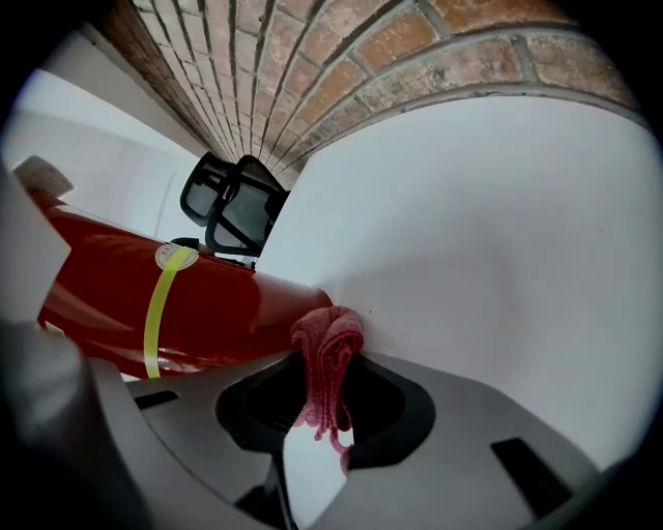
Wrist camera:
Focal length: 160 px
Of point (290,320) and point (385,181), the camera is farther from point (385,181).
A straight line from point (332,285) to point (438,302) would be 4 inches long.
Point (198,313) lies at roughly 3 inches from the camera.
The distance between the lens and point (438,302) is 4 inches.
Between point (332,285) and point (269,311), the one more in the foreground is point (269,311).
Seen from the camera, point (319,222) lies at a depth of 10 inches.
